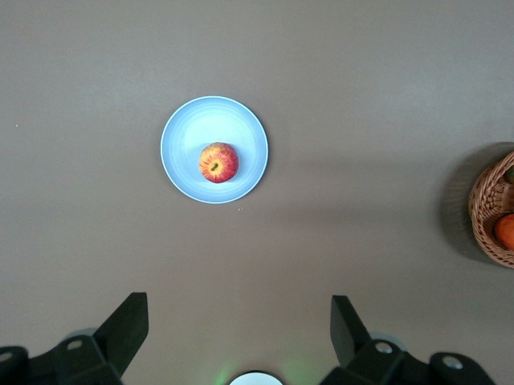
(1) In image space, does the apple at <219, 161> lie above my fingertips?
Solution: Yes.
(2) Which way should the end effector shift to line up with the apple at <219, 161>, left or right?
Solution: Left.
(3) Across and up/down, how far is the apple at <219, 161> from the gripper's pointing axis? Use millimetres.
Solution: 60 millimetres to the left, then 88 millimetres up.
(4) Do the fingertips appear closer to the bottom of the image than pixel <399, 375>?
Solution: No.
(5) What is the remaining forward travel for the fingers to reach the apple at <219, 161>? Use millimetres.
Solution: Approx. 387 millimetres.
